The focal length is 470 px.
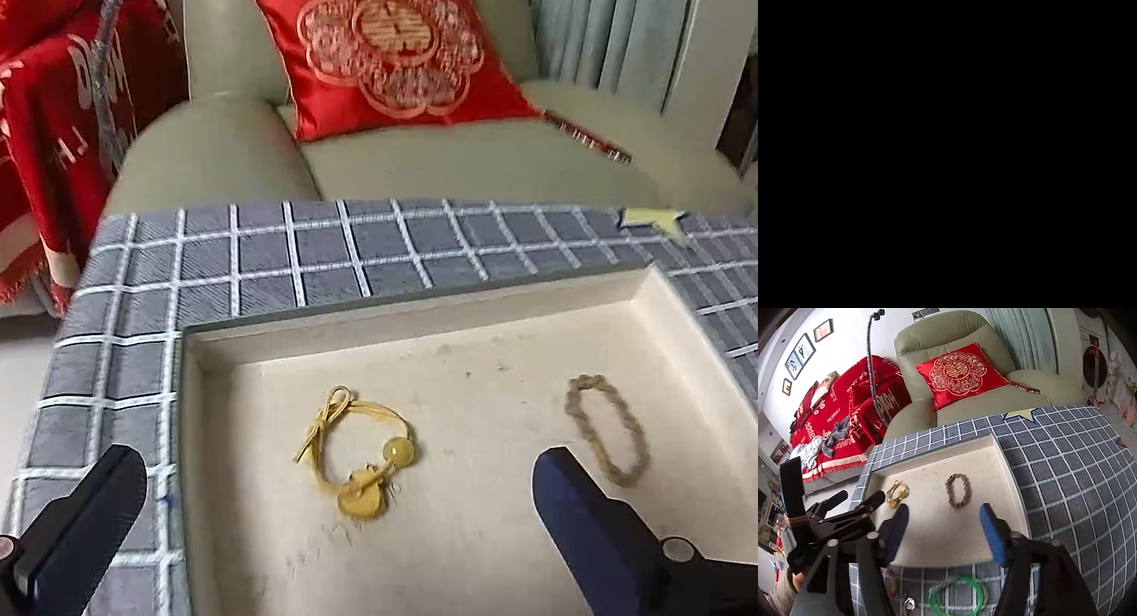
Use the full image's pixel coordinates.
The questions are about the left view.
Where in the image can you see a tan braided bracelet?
(607, 430)

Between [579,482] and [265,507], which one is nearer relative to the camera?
[579,482]

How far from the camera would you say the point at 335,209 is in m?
0.336

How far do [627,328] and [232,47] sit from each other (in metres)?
0.813

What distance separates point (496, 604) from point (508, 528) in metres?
0.035

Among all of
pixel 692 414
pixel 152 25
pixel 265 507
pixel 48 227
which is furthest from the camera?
pixel 152 25

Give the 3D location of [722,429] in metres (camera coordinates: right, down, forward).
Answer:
(0.209, 0.071, 0.218)

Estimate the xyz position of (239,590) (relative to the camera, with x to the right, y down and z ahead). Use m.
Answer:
(-0.053, 0.113, 0.155)

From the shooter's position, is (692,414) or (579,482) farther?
(692,414)

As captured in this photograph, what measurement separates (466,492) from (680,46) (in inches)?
41.84

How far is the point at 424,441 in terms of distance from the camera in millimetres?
211

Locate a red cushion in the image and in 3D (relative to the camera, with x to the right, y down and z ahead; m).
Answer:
(387, 48), at (0.021, -0.408, 0.657)

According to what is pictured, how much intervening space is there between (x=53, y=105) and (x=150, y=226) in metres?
0.415

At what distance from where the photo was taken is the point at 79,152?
542 mm

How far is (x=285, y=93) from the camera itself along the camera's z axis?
80.2 centimetres

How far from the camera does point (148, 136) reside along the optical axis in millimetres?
519

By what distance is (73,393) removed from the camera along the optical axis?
208 millimetres

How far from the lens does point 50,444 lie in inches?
7.28

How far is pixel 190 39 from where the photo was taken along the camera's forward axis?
2.507ft
